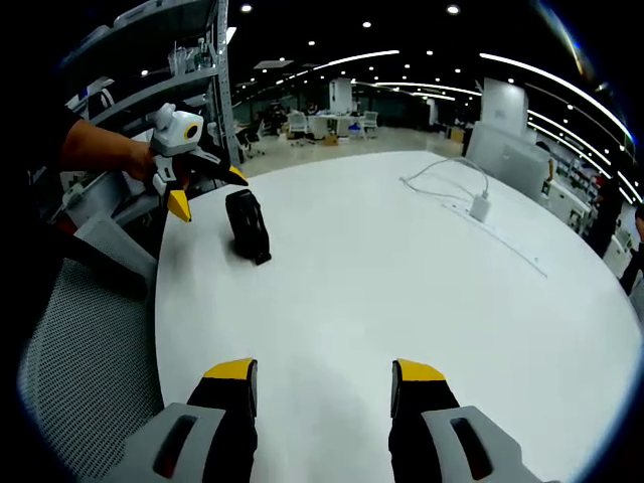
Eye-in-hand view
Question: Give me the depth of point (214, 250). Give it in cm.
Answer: 31 cm

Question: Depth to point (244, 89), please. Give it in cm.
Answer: 380 cm

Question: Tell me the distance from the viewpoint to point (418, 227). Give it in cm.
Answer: 34 cm

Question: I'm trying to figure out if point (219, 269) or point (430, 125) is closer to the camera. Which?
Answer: point (219, 269)

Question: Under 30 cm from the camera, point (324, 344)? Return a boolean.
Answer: true

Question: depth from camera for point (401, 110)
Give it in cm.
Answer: 444 cm

